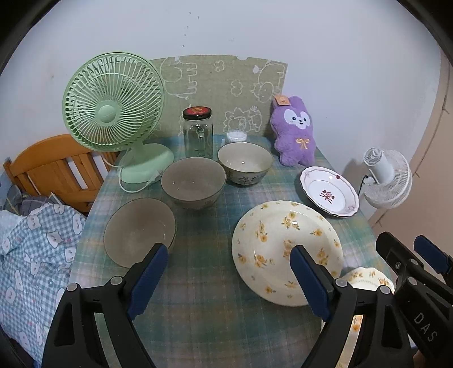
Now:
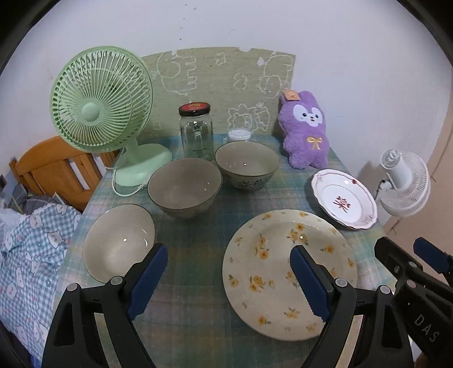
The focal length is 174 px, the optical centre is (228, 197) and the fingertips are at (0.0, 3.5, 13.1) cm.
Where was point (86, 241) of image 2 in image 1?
[105, 234]
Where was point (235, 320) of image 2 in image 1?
[244, 294]
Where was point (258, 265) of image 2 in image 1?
[260, 246]
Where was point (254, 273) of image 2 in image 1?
[257, 252]
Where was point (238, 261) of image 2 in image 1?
[244, 243]
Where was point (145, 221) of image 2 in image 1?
[163, 212]
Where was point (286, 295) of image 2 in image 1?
[284, 270]
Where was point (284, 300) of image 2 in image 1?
[283, 274]
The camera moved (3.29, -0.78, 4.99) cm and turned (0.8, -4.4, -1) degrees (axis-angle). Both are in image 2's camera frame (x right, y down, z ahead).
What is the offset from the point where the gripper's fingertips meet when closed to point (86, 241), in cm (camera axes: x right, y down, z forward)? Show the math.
Same point in image 1: (105, 234)
Lens distortion: too large to triangulate
Estimated depth ≈ 18.9 cm
Right of the camera ≈ -21.2 cm
Down from the camera ≈ 6.6 cm
From the fingertips = (right, down, depth) − fingertips = (-21.2, 6.6, 18.9) − (0.0, 3.5, 13.1) = (-21.2, 3.1, 5.8) cm
Between the fingers? no
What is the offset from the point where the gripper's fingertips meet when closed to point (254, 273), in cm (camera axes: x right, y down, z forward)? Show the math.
Same point in image 1: (257, 252)
Lens distortion: too large to triangulate
Estimated depth ≈ 23.1 cm
Right of the camera ≈ 3.8 cm
Down from the camera ≈ 10.8 cm
From the fingertips = (right, down, depth) − fingertips = (3.8, 10.8, 23.1) − (0.0, 3.5, 13.1) = (3.8, 7.3, 10.0) cm
Between the fingers? no
